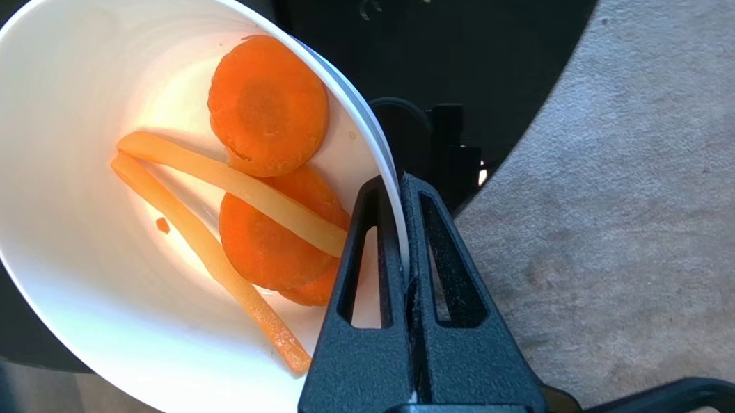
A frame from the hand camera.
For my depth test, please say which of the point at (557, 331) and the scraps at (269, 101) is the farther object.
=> The point at (557, 331).
